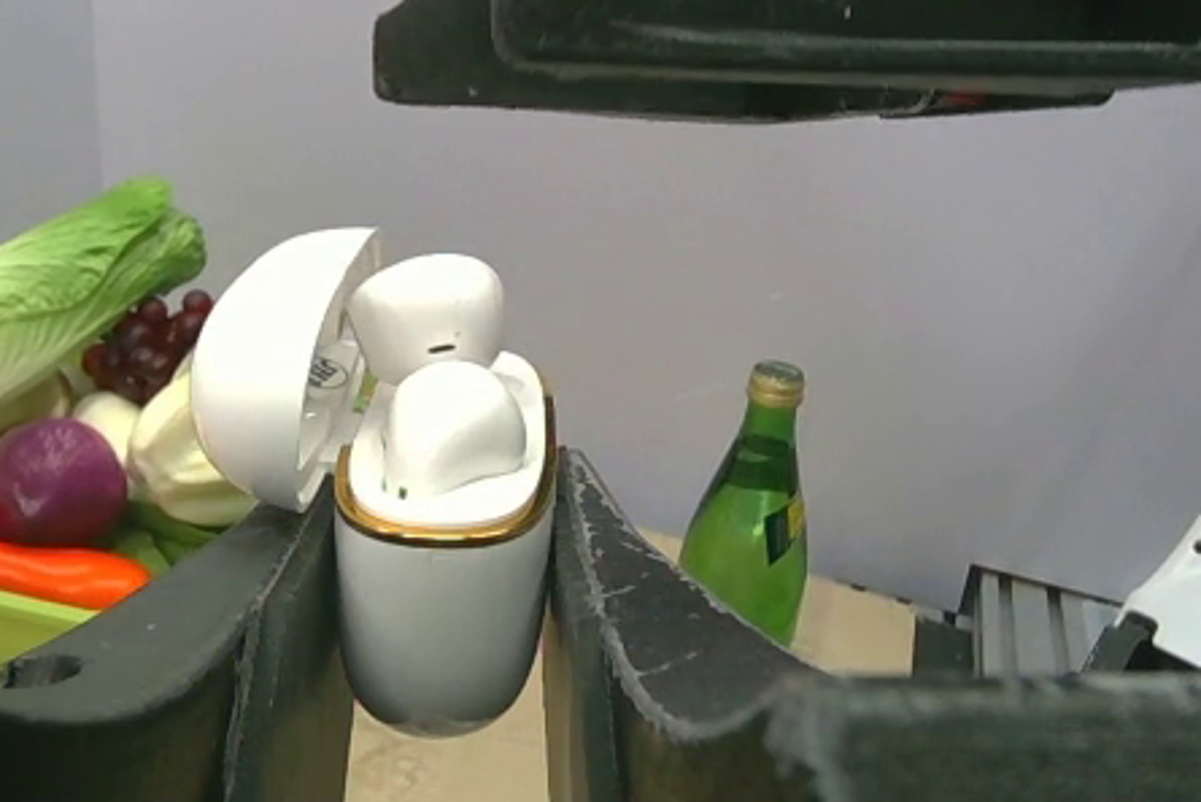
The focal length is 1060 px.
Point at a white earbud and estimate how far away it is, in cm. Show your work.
Location: (425, 311)
Opposite edges: (354, 331), (502, 301)
Size in the image = sqrt((502 - 354)^2 + (331 - 301)^2) = 151 px
Actual size: about 1.8 cm
Distance from the camera = focal length * actual size / size in the image = 1060 * 1.8 / 151 = 12.6 cm
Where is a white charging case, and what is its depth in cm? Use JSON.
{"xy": [443, 571], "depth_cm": 9.9}
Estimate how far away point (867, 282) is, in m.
0.676
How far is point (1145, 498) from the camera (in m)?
0.651
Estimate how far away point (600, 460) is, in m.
0.783
